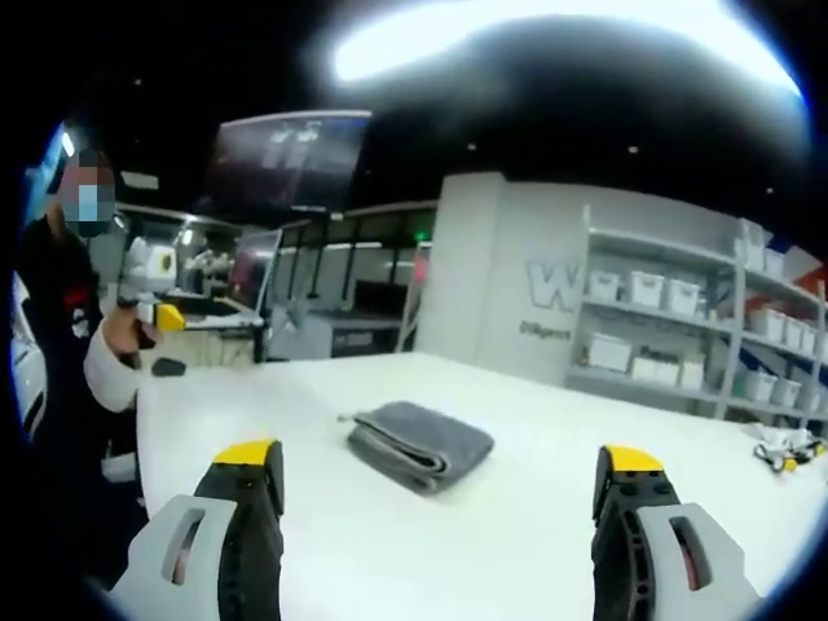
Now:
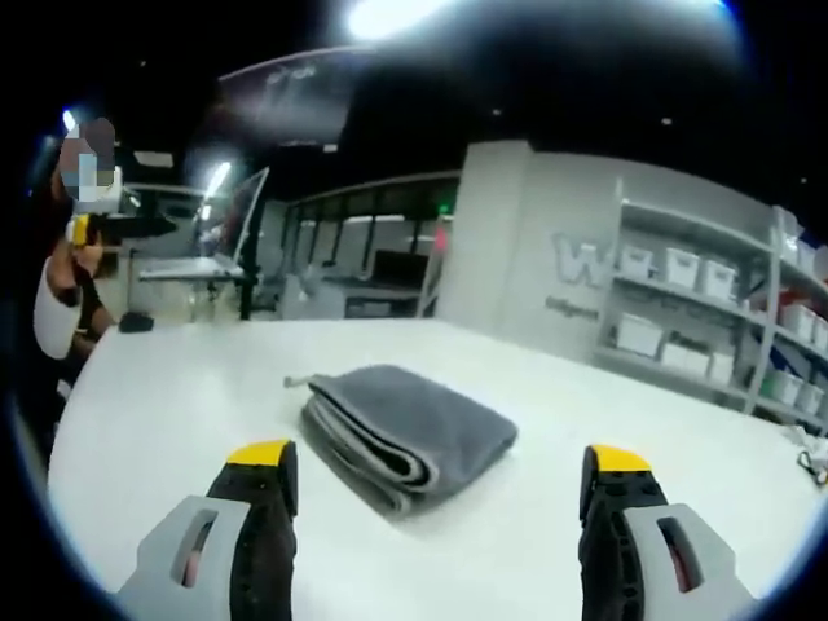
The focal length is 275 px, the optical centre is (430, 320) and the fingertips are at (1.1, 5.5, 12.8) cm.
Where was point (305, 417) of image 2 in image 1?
[353, 440]
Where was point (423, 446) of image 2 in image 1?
[439, 450]
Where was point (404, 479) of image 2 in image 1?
[432, 469]
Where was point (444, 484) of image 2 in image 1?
[454, 471]
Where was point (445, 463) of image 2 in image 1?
[453, 459]
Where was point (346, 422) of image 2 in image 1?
[386, 440]
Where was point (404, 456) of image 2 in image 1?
[430, 457]
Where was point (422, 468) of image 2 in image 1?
[441, 462]
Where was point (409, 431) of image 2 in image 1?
[428, 443]
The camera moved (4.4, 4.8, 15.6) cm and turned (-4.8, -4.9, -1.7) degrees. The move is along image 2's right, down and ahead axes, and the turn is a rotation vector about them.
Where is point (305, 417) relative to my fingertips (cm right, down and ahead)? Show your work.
Same point in image 1: (353, 440)
Lens distortion: significant, but it mostly cancels in the depth
With the camera's turn undone = (353, 440) rotated by (4.8, 4.9, 1.7) degrees = (377, 410)
Parallax in x = 377 - 305 = 72 px
Pixels from centre = 377 - 430 = -53 px
Depth = (focal length * move right - pixels from centre * move ahead) / parallax = (275 * 4.4 - (-53) * 15.6) / 72 = (1210 - (-826.8)) / 72 = 2036.8 / 72 = 28.3 cm
Right of the camera: about -14.6 cm
Down from the camera: about 11.3 cm
From the fingertips = (right, down, depth) - fingertips = (-14.6, 11.3, 28.3) - (1.1, 5.5, 12.8) = (-15.7, 5.8, 15.5) cm
Between the fingers? no
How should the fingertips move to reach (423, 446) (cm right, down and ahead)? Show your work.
Same point in image 1: (439, 450)
Lens distortion: small
With the camera's turn undone = (439, 450) rotated by (4.8, 4.9, 1.7) degrees = (459, 424)
Parallax in x = 459 - 423 = 36 px
Pixels from centre = 459 - 430 = 29 px
Depth = (focal length * move right - pixels from centre * move ahead) / parallax = (275 * 4.4 - 29 * 15.6) / 36 = (1210 - 452.4) / 36 = 757.6 / 36 = 21.0 cm
Right of the camera: about -0.6 cm
Down from the camera: about 10.5 cm
From the fingertips = (right, down, depth) - fingertips = (-0.6, 10.5, 21.0) - (1.1, 5.5, 12.8) = (-1.7, 5.0, 8.2) cm
Between the fingers? no
